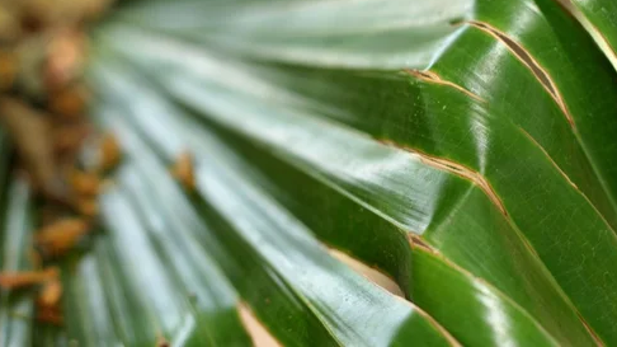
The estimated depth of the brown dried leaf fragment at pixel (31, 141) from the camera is 41 centimetres.
